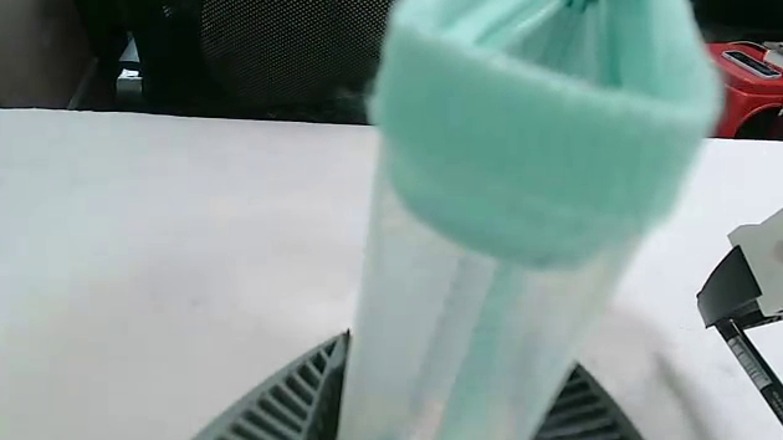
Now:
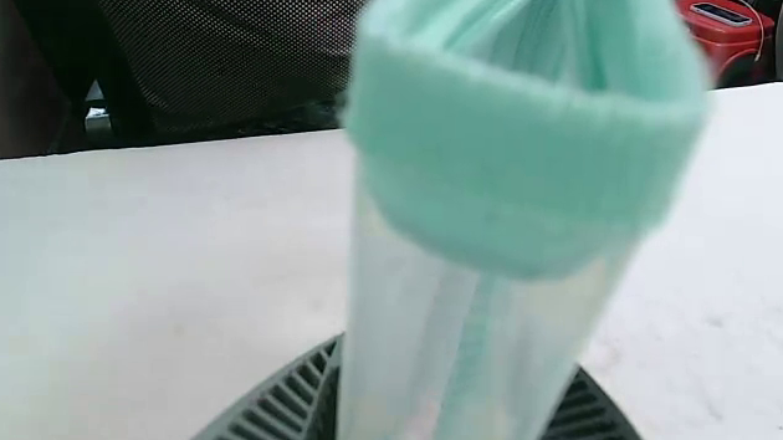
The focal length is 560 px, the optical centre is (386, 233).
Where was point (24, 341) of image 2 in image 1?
[31, 290]
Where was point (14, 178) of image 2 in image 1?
[39, 126]
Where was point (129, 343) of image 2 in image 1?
[136, 308]
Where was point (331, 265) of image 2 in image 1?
[345, 259]
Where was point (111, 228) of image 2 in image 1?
[130, 190]
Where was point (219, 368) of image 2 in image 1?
[222, 346]
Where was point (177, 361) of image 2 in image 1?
[181, 332]
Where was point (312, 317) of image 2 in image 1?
[320, 309]
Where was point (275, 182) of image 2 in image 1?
[298, 168]
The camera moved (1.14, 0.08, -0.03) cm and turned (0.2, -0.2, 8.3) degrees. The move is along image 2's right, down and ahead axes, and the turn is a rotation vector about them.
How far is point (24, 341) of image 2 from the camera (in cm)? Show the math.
Match in image 1: (31, 290)
Lens distortion: small
With the camera's turn undone = (31, 290) rotated by (-0.2, 0.2, -8.3) degrees = (46, 342)
Parallax in x = 46 − 24 = 22 px
Pixels from centre = 46 − 386 = -340 px
Depth = (focal length × move right − pixels from centre × move ahead) / parallax = (560 × 1.14 − (-340) × (-0.03)) / 22 = (638.4 − 10.2) / 22 = 628.2 / 22 = 28.6 cm
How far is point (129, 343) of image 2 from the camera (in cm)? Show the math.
Match in image 1: (136, 308)
Lens distortion: small
With the camera's turn undone = (136, 308) rotated by (-0.2, 0.2, -8.3) degrees = (152, 345)
Parallax in x = 152 − 129 = 23 px
Pixels from centre = 152 − 386 = -234 px
Depth = (focal length × move right − pixels from centre × move ahead) / parallax = (560 × 1.14 − (-234) × (-0.03)) / 23 = (638.4 − 7.02) / 23 = 631.38 / 23 = 27.5 cm
